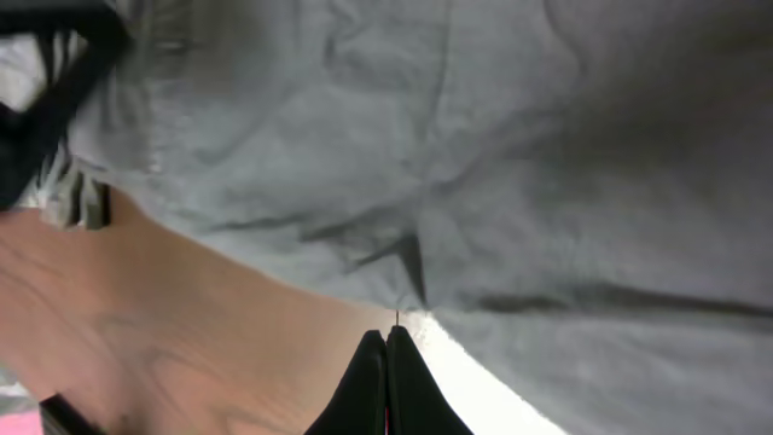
Q1. In gripper coordinates, how is the grey cloth seen at [519, 157] offset from the fingertips in cm? Digits only. Positive means right and up and forward.
A1. 5.7, 2.5, 8.7

